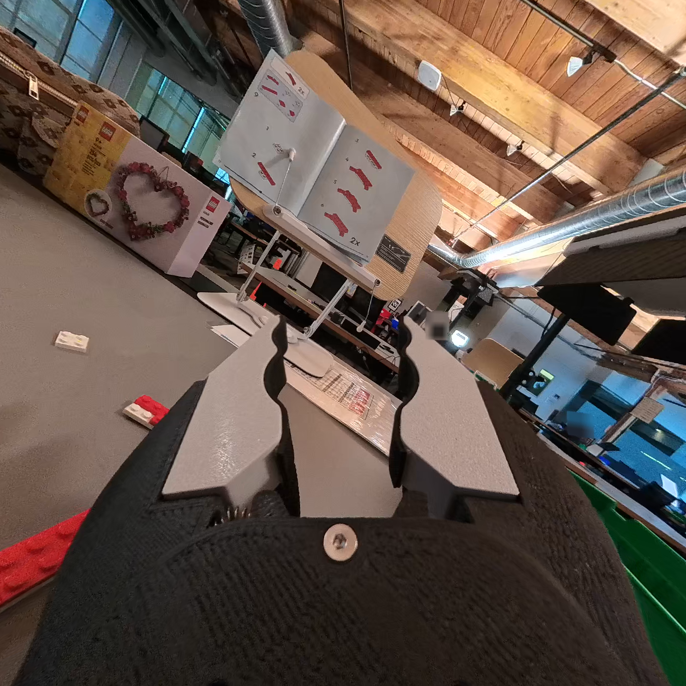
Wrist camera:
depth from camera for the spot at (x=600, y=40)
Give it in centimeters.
Roughly 217.5 centimeters.
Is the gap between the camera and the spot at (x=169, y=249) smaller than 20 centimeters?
no
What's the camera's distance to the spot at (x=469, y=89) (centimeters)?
Around 281.4 centimeters.
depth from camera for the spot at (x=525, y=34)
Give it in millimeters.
Looks like 2447 millimeters.
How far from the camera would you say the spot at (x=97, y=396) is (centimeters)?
Its depth is about 17.9 centimeters.
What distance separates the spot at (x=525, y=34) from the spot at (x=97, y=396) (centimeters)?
Approximately 388.4 centimeters.
